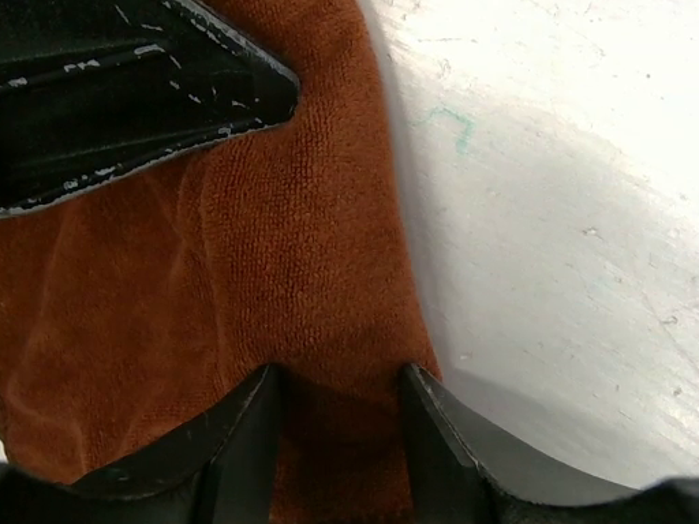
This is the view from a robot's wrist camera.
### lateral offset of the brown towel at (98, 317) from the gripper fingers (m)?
left by 0.084 metres

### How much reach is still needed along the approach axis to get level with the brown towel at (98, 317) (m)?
roughly 0.035 metres

